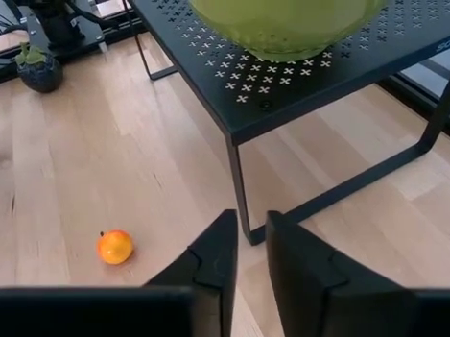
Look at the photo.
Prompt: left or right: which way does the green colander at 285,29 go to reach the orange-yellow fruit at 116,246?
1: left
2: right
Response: 1

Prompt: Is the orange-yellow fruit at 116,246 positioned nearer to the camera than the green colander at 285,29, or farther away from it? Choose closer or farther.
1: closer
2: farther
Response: 2

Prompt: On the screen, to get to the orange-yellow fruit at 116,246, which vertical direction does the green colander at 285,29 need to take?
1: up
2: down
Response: 2

